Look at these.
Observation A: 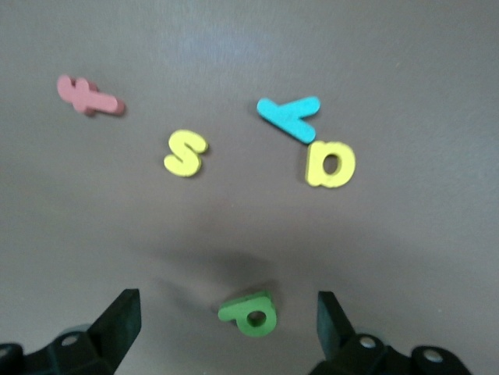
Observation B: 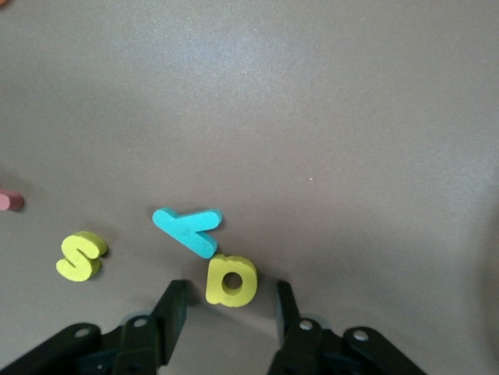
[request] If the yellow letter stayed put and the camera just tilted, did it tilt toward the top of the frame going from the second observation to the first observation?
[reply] no
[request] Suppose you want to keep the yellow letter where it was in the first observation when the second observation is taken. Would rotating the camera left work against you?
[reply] no
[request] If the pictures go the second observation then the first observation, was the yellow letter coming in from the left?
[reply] yes
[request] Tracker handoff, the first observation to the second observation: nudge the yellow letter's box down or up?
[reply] down
